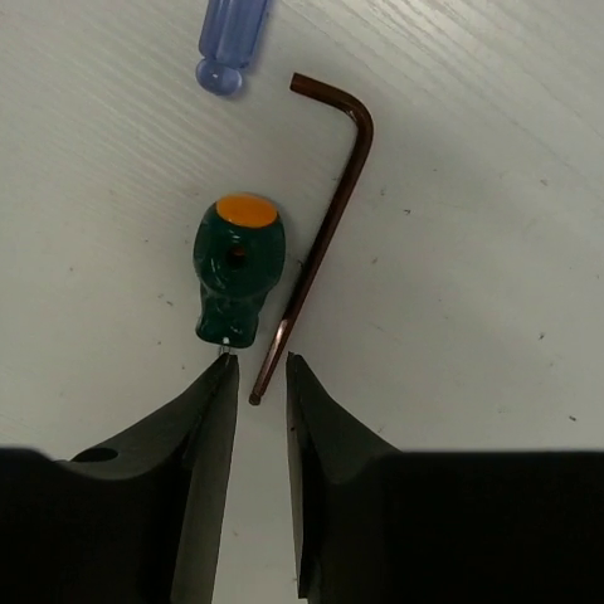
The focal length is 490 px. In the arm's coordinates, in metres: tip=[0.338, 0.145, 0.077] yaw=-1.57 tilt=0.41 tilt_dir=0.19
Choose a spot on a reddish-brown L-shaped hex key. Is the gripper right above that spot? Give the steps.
Reddish-brown L-shaped hex key: at (302, 84)
Spot straight below the gripper: (280, 276)
Gap right in the picture ≈ 0.008 m
Gap up in the picture ≈ 0.074 m
Picture right, in the arm's axes = (cos(yaw), sin(yaw)) = (cos(-1.57), sin(-1.57)) = (0.001, -1.000)
Picture up, in the arm's axes = (-sin(yaw), cos(yaw)) = (1.000, 0.001)
Move = gap right × picture right + gap up × picture up = 0.008 × (0.001, -1.000) + 0.074 × (1.000, 0.001) = (0.074, -0.008) m
Target = tip + move = (0.338, 0.145) + (0.074, -0.008) = (0.412, 0.137) m
Distance to move = √(0.074² + (-0.008)²) = 0.074 m
Lined up (within 0.02 m)? 0.074 ≥ 0.02, so no
